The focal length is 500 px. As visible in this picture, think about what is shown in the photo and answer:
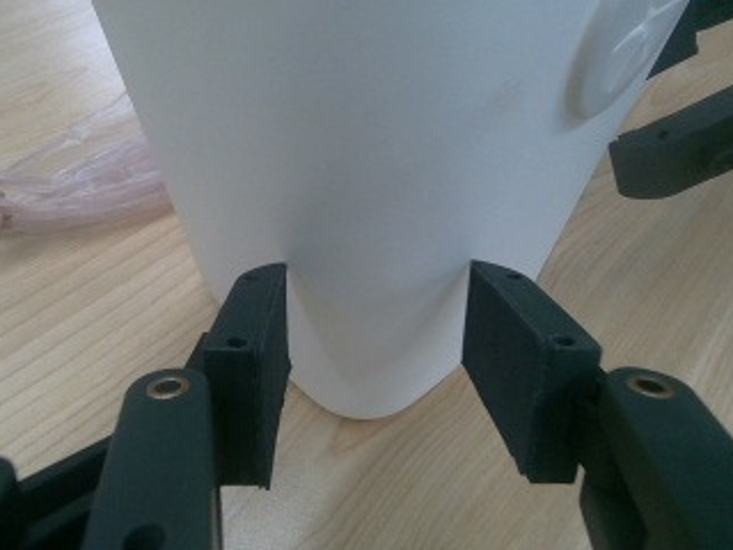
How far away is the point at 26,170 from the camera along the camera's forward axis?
0.234 m

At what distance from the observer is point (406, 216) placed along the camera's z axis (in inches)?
4.09

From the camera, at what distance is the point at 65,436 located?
0.504ft

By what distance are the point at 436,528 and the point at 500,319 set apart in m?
0.091

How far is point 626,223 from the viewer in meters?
0.235

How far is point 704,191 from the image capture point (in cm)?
25.2

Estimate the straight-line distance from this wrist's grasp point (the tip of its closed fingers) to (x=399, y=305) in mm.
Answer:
7

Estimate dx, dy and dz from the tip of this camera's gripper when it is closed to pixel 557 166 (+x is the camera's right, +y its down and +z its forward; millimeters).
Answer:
(45, -33, 13)

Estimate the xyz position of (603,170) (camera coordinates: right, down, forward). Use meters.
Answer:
(0.118, -0.053, 0.259)

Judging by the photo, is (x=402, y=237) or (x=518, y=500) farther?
(x=518, y=500)

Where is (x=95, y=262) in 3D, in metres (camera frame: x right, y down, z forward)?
(-0.115, -0.005, 0.200)

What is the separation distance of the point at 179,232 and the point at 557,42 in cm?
17.0

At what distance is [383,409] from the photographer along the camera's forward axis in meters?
0.160

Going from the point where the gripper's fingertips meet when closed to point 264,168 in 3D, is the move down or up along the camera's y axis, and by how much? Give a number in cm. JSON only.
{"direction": "up", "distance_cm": 2.7}

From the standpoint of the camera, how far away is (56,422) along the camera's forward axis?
0.513ft

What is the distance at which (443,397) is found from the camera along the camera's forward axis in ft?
0.568

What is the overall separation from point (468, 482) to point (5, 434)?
0.491ft

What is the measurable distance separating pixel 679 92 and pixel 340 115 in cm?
30.6

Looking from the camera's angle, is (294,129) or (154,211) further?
(154,211)

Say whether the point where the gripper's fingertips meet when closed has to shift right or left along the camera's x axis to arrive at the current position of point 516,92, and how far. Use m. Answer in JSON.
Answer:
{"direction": "right", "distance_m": 0.026}

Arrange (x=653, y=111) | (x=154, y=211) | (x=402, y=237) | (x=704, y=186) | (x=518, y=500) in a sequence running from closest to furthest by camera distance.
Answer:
(x=402, y=237) → (x=518, y=500) → (x=154, y=211) → (x=704, y=186) → (x=653, y=111)

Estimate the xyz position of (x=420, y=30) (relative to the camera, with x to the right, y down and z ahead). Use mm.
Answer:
(8, -38, 78)

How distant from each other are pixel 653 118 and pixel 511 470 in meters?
0.232

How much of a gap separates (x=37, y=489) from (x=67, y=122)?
0.263 meters

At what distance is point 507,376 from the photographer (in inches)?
3.25

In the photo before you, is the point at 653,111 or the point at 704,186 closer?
the point at 704,186

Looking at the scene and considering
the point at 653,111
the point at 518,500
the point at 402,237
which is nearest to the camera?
the point at 402,237
